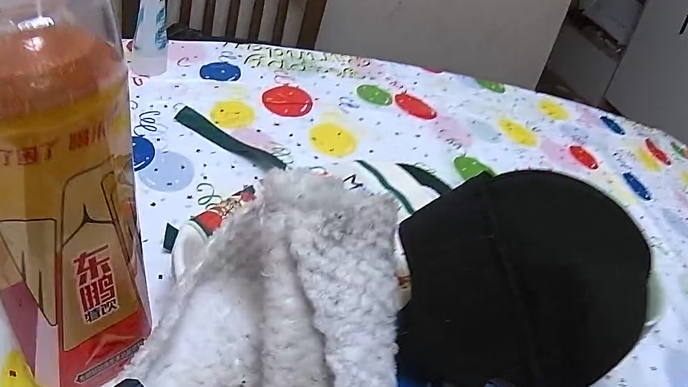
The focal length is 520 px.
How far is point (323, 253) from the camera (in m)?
0.182
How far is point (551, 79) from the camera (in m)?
2.677
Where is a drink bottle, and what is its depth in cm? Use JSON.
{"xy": [44, 186], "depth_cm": 13.5}
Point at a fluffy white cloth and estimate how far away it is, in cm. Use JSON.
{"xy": [292, 324], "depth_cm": 17.6}
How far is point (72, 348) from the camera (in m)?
0.187
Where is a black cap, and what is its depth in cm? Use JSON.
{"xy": [514, 276], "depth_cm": 20.1}
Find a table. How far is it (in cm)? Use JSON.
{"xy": [560, 124], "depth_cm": 52.9}
